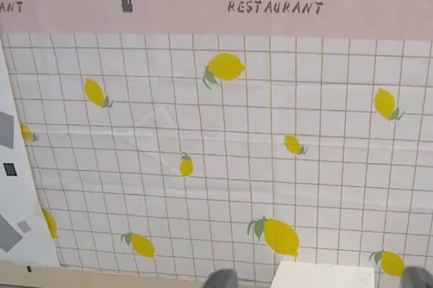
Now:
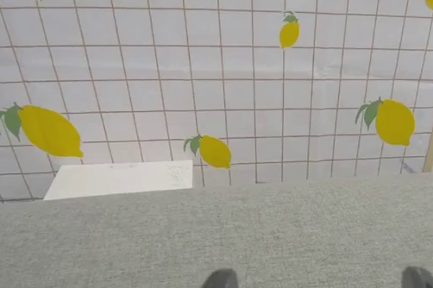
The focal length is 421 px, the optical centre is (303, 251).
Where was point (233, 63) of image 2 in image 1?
[419, 202]
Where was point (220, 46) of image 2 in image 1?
[411, 190]
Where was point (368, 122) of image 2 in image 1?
out of view
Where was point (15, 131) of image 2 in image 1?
[258, 234]
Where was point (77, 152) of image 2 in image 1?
[294, 252]
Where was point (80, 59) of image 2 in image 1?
[313, 192]
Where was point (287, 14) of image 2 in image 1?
out of view
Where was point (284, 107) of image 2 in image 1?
out of view
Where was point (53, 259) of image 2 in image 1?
out of view
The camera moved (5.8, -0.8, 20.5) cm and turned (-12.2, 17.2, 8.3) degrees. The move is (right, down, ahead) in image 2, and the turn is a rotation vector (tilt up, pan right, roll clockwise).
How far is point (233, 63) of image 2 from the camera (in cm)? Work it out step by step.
Match in image 1: (419, 202)
Lens distortion: small
Without the rotation = (419, 202) rotated by (12.2, -17.2, -8.3) degrees = (277, 103)
Parallax in x = 277 - 233 = 44 px
Pixels from centre = 277 - 303 = -26 px
Depth = (focal length * move right - pixels from centre * move ahead) / parallax = (421 * 5.8 - (-26) * 20.5) / 44 = (2441.8 - (-533)) / 44 = 2974.8 / 44 = 67.6 cm
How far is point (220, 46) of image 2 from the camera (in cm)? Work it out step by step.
Match in image 1: (411, 190)
Lens distortion: small
Without the rotation = (411, 190) rotated by (12.2, -17.2, -8.3) degrees = (268, 90)
Parallax in x = 268 - 220 = 48 px
Pixels from centre = 268 - 303 = -35 px
Depth = (focal length * move right - pixels from centre * move ahead) / parallax = (421 * 5.8 - (-35) * 20.5) / 48 = (2441.8 - (-717.5)) / 48 = 3159.3 / 48 = 65.8 cm
